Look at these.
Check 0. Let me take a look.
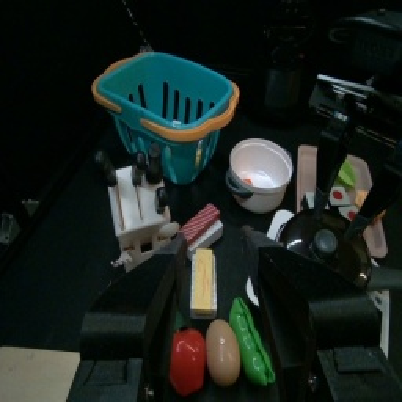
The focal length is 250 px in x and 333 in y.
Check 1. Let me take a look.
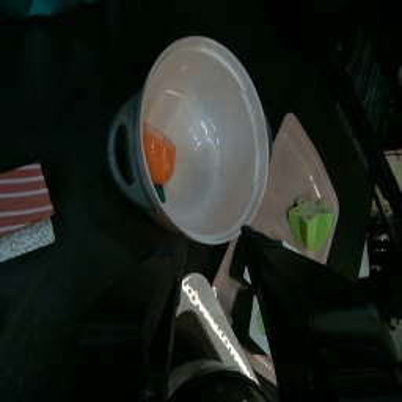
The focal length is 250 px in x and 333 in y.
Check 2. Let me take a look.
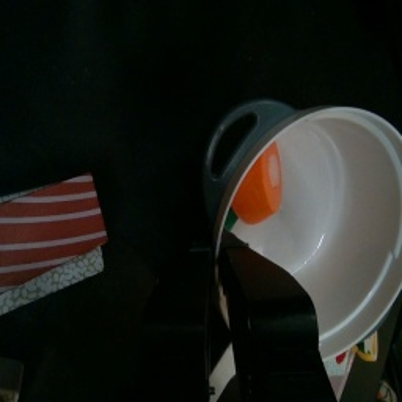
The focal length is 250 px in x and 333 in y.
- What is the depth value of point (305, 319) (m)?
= 0.070
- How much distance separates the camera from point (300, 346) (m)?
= 0.070
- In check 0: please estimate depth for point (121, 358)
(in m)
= 0.070
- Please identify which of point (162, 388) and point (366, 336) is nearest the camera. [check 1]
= point (366, 336)
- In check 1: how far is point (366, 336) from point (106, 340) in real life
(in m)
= 0.074
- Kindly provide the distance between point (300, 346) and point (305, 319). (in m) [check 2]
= 0.006
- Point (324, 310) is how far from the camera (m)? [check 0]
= 0.071
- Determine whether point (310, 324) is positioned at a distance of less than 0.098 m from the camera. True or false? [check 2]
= true
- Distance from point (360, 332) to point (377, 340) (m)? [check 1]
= 0.005
